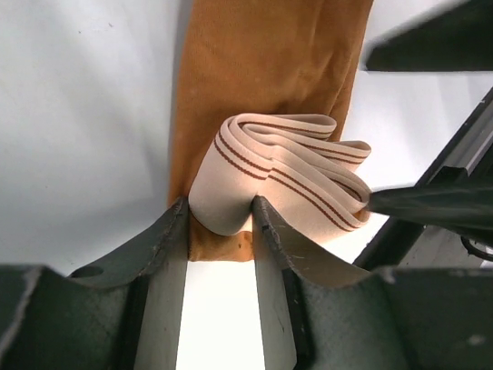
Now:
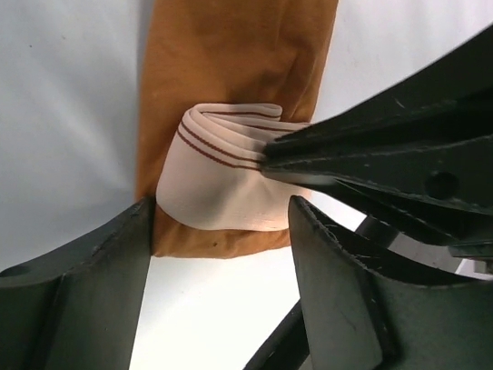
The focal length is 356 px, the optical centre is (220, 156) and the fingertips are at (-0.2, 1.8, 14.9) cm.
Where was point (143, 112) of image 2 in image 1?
[181, 108]
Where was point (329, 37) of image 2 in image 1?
[363, 34]
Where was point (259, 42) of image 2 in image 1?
[296, 41]
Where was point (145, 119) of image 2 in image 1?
[183, 116]
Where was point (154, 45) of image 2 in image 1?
[194, 42]
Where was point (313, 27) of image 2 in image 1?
[349, 26]
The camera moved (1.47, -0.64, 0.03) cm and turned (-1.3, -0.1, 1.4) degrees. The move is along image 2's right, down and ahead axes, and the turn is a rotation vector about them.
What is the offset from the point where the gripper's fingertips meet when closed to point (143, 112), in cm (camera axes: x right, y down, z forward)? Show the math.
In image 1: (181, 108)
Lens distortion: small
Corrected for the turn = (181, 108) rotated by (1.3, 0.1, -1.4) degrees = (180, 101)
Parallax in x = 180 - 143 = 37 px
Pixels from centre = 180 - 220 = -40 px
Depth = (focal length * move right - pixels from centre * move ahead) / parallax = (356 * 1.47 - (-40) * 0.03) / 37 = (523.32 - (-1.2)) / 37 = 524.52 / 37 = 14.2 cm
Right of the camera = (x - centre x) * depth / focal length = (143 - 220) * 14.2 / 356 = -3.1 cm
Down from the camera = (y - centre y) * depth / focal length = (112 - 156) * 14.2 / 356 = -1.8 cm
From the fingertips = (right, down, depth) - fingertips = (-3.1, -1.8, 14.2) - (-0.2, 1.8, 14.9) = (-2.9, -3.6, -0.7) cm
Between the fingers? no
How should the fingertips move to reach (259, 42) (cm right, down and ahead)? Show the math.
In image 1: (296, 41)
Lens distortion: small
Corrected for the turn = (296, 41) rotated by (1.3, 0.1, -1.4) degrees = (294, 30)
Parallax in x = 294 - 259 = 35 px
Pixels from centre = 294 - 220 = 74 px
Depth = (focal length * move right - pixels from centre * move ahead) / parallax = (356 * 1.47 - 74 * 0.03) / 35 = (523.32 - 2.22) / 35 = 521.1 / 35 = 14.9 cm
Right of the camera = (x - centre x) * depth / focal length = (259 - 220) * 14.9 / 356 = 1.6 cm
Down from the camera = (y - centre y) * depth / focal length = (42 - 156) * 14.9 / 356 = -4.8 cm
From the fingertips = (right, down, depth) - fingertips = (1.6, -4.8, 14.9) - (-0.2, 1.8, 14.9) = (1.8, -6.6, 0.0) cm
Between the fingers? no
